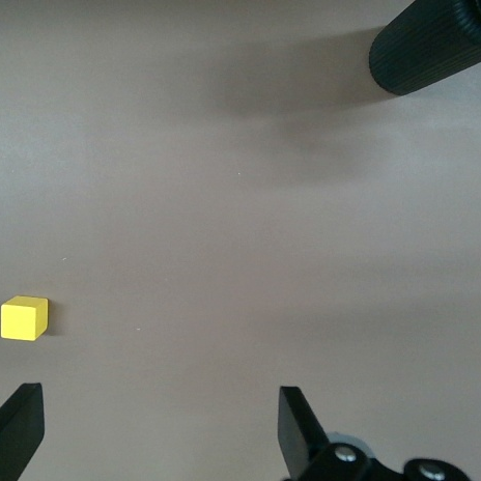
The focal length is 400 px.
If I want to set a napkin beside the dark ribbed cylinder @ x=437, y=47 on the side facing the block @ x=24, y=317, which side of the dark ribbed cylinder @ x=437, y=47 is that in the image, left or right? left
To line the dark ribbed cylinder @ x=437, y=47 up vertically with the block @ x=24, y=317 in the picture, must the dark ribbed cylinder @ x=437, y=47 slide to the right? no
